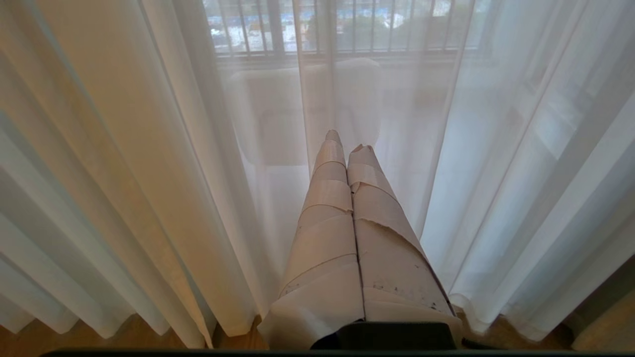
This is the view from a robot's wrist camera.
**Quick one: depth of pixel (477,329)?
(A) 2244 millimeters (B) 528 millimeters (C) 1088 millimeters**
C

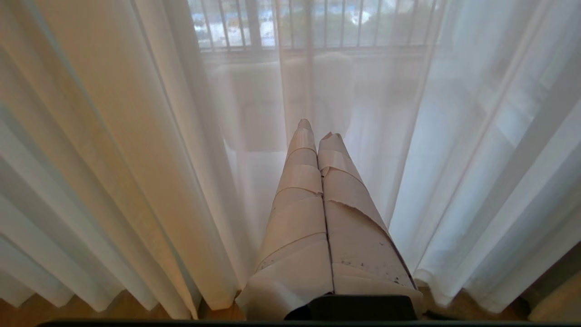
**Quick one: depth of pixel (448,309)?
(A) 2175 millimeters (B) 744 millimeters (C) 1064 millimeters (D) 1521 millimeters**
C

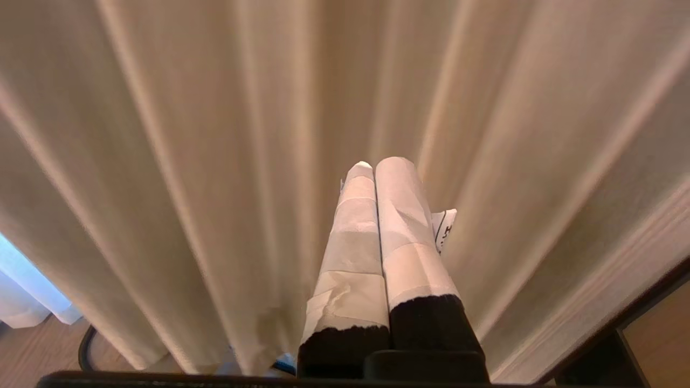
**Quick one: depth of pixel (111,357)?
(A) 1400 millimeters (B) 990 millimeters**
B

